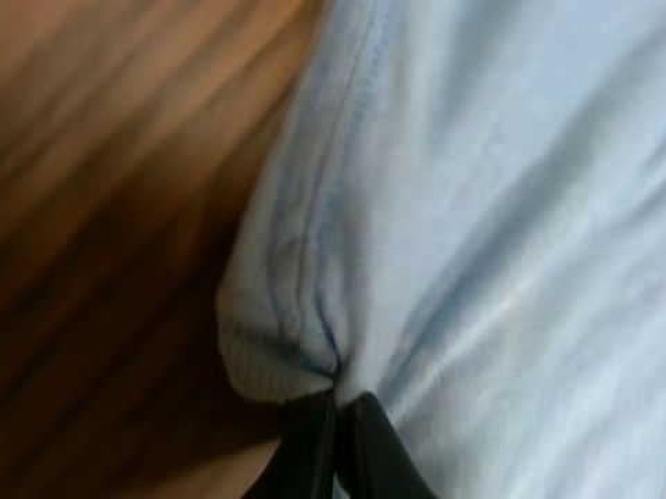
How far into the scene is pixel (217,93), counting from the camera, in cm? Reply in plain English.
Pixel (217,93) sits 8.5 centimeters from the camera.

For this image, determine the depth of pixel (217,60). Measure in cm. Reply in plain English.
In camera coordinates, pixel (217,60) has a depth of 8.4 centimeters.

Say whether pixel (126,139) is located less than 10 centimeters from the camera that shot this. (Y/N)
Y

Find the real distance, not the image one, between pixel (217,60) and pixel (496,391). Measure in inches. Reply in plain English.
The actual distance between pixel (217,60) and pixel (496,391) is close to 3.9 inches.

